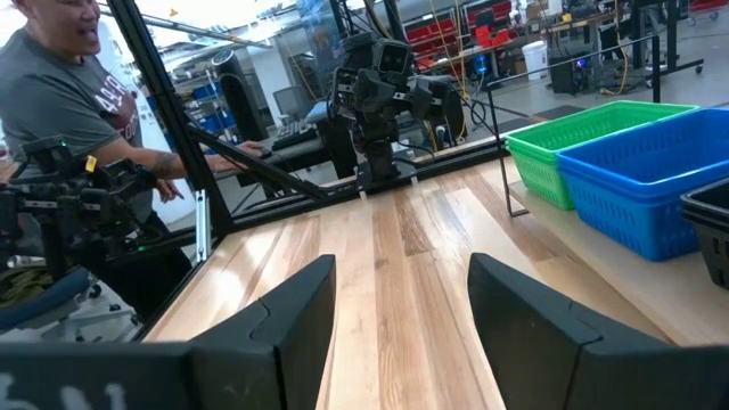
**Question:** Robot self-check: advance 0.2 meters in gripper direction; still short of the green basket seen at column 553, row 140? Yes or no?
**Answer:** yes

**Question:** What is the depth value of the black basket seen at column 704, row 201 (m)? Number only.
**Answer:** 0.248

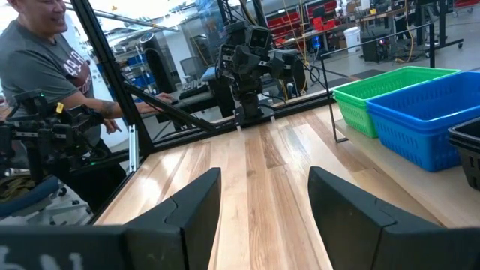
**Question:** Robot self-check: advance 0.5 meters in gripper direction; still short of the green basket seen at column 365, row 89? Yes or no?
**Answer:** no

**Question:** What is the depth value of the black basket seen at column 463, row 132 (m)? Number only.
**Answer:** 0.248

